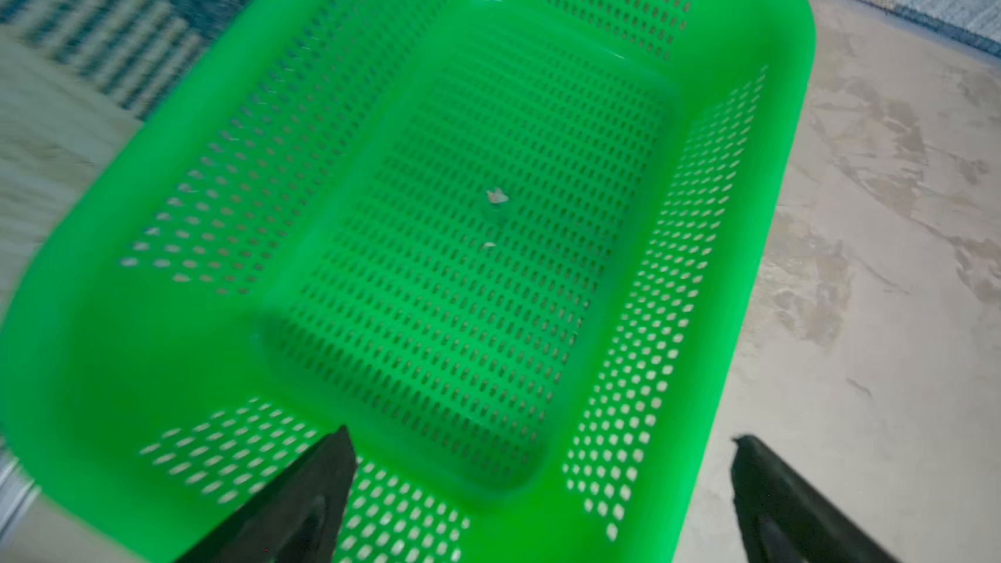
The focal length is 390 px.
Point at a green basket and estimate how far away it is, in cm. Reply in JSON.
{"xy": [424, 230], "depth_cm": 25.5}
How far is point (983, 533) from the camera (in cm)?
25.1
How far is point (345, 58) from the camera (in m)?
0.226
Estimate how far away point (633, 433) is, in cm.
17.7
